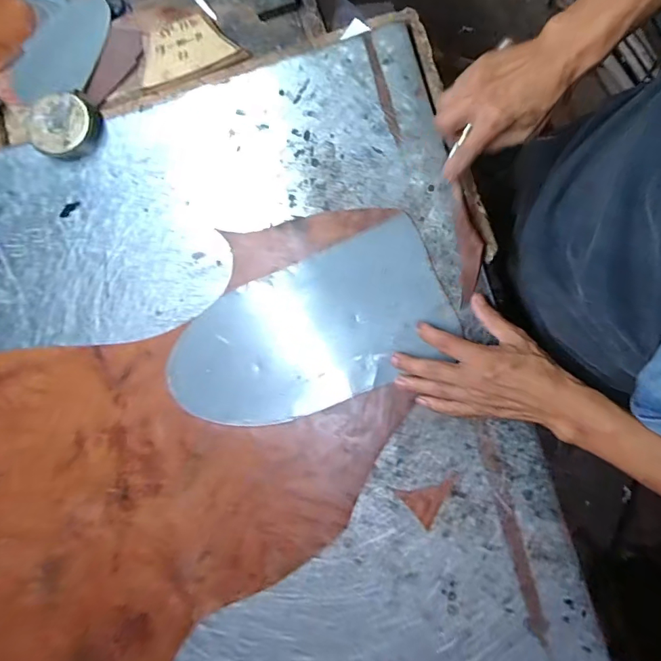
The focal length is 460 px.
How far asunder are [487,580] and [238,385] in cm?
31.4

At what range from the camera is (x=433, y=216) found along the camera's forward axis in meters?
0.48

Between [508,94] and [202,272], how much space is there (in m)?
0.38

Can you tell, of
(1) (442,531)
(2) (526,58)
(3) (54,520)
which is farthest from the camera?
(3) (54,520)

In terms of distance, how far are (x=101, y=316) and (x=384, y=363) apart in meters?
0.32

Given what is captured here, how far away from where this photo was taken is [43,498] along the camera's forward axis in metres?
0.56

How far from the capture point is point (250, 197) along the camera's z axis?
52.7 centimetres

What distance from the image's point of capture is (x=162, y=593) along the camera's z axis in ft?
1.77

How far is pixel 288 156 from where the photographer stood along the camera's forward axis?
515 millimetres

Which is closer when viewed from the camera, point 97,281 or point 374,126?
point 374,126

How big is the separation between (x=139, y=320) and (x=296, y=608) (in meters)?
0.34

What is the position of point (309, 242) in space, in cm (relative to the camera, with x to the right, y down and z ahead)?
(-2.0, -10.2, 51.0)

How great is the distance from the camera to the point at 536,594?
0.46 metres

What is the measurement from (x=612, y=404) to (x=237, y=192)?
444 mm

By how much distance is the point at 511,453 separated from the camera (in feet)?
1.53

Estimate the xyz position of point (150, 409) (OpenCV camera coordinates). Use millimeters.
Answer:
(-185, 76, 542)

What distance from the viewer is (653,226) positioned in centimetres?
26.1

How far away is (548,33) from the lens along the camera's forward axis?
0.34 meters

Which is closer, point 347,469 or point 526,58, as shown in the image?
point 526,58

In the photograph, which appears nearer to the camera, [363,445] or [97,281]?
[363,445]

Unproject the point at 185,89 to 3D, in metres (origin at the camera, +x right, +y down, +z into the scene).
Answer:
(-0.171, -0.294, 0.539)

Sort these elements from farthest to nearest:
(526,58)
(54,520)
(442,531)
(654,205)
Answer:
(54,520)
(442,531)
(526,58)
(654,205)

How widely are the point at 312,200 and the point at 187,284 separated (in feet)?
0.56
